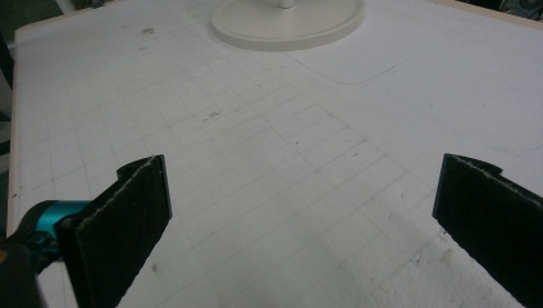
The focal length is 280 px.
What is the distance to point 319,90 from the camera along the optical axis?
10.20 inches

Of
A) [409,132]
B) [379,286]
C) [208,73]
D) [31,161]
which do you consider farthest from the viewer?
[208,73]

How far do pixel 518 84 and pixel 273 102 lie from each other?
0.691 ft

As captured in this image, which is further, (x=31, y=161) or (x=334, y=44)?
(x=334, y=44)

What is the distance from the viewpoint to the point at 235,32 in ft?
1.119

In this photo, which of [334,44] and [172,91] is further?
[334,44]

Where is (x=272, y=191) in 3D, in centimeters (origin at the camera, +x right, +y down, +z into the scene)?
(0.1, 2.5, 18.6)

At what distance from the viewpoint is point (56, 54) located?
14.86 inches

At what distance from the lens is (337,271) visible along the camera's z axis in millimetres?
147

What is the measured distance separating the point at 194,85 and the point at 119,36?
20.0cm

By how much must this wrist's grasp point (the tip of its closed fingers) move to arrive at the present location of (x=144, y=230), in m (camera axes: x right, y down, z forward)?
(-0.038, 0.011, -0.050)

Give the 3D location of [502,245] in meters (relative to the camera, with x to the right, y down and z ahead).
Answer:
(0.059, 0.023, 0.070)

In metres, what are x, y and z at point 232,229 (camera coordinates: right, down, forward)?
(-0.024, 0.046, 0.170)

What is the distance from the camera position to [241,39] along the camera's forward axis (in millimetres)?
327

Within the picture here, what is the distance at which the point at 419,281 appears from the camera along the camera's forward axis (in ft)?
0.456

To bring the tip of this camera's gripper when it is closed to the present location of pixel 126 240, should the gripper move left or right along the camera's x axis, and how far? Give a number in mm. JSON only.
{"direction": "left", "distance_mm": 39}

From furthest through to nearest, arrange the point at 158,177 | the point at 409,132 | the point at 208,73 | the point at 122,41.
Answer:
the point at 122,41, the point at 208,73, the point at 409,132, the point at 158,177

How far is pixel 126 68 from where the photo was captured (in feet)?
1.075

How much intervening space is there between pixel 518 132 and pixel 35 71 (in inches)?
19.98

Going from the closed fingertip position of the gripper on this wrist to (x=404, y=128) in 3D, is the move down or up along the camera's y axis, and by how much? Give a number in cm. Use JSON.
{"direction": "up", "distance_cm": 2.6}

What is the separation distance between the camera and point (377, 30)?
0.332m

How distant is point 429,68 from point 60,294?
0.332 m

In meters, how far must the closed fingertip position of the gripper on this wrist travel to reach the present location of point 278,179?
0.082

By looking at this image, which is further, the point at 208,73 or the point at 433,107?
the point at 208,73

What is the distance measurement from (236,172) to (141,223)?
13.9cm

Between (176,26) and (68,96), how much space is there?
0.594 feet

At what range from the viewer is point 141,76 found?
1.021 ft
